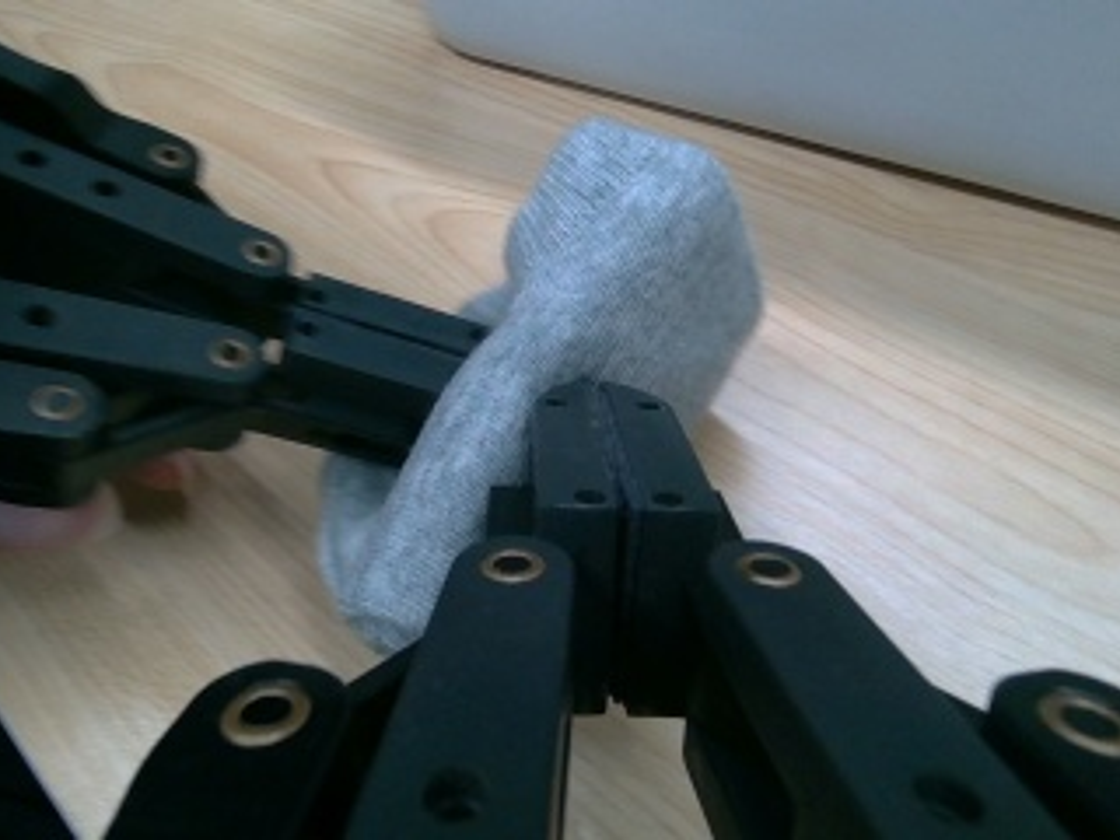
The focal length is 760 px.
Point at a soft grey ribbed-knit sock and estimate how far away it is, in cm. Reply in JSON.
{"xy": [628, 302], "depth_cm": 9.1}
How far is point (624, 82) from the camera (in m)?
0.199
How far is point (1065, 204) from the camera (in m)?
0.153
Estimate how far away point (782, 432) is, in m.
0.141
